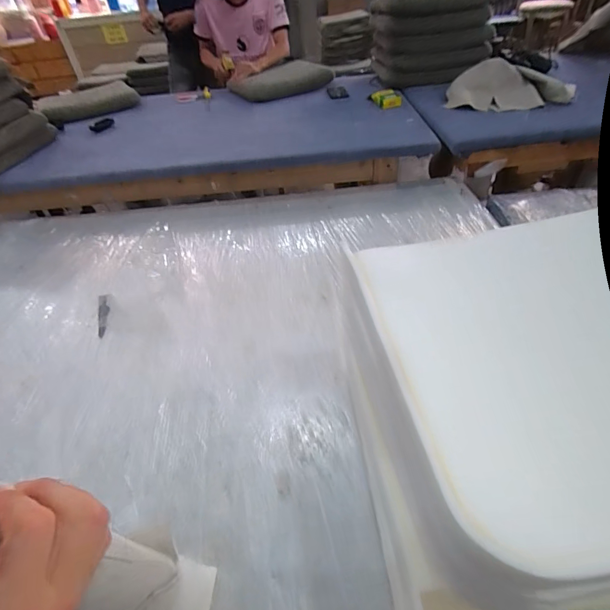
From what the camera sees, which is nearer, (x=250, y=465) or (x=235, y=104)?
(x=250, y=465)

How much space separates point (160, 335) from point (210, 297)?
16.0 cm

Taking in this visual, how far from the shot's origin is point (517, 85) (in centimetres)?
132.8

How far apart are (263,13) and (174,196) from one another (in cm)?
133.4

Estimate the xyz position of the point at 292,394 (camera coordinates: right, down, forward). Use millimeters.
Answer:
(-24, 171, 700)

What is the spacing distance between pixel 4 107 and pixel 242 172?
0.84 m

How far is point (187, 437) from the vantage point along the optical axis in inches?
25.62

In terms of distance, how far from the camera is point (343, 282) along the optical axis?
867mm

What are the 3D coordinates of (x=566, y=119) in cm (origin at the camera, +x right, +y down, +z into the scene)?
(83.7, -59.3, 117.0)

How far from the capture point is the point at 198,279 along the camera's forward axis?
0.98 m

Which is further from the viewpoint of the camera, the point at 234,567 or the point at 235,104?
the point at 235,104

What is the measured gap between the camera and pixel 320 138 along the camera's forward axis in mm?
1278

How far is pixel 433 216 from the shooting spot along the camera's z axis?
1114mm

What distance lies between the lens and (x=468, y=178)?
50.00 inches

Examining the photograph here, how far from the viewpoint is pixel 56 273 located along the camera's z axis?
107.6 cm

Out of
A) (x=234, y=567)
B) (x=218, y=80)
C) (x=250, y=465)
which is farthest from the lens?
(x=218, y=80)

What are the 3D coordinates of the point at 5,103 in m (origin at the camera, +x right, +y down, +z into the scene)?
(-1.032, -0.692, 1.258)

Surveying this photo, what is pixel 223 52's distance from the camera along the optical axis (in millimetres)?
1914

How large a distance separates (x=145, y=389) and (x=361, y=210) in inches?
31.26

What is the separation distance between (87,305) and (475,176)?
4.125 feet

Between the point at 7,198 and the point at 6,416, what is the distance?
1016 millimetres

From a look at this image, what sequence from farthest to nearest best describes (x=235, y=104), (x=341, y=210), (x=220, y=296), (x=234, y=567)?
(x=235, y=104)
(x=341, y=210)
(x=220, y=296)
(x=234, y=567)

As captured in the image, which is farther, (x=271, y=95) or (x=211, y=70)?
(x=211, y=70)
